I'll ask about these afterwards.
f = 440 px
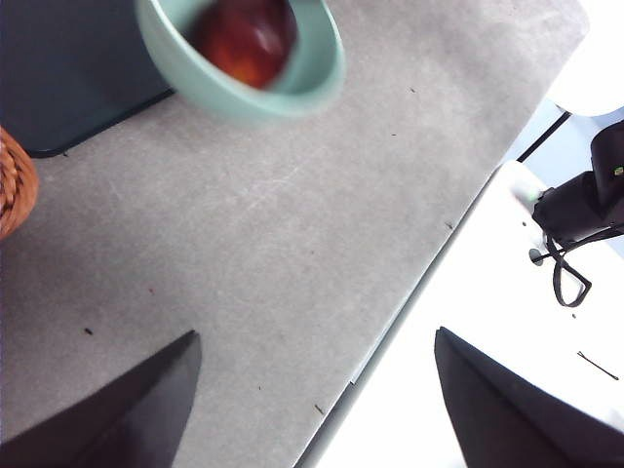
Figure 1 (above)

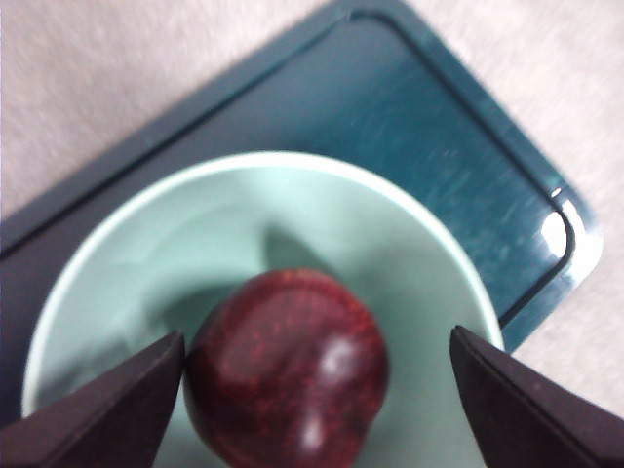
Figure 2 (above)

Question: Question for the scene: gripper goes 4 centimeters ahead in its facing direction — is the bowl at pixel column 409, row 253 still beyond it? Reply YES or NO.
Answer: NO

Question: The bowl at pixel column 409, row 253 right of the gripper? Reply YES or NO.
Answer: YES

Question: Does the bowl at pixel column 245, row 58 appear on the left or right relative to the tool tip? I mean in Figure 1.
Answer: Left.

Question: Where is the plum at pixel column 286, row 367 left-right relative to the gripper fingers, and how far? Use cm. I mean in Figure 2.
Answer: Roughly 0.9 centimeters to the left for the plum at pixel column 286, row 367.

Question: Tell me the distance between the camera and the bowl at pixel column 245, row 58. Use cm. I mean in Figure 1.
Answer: 30.1 centimeters.

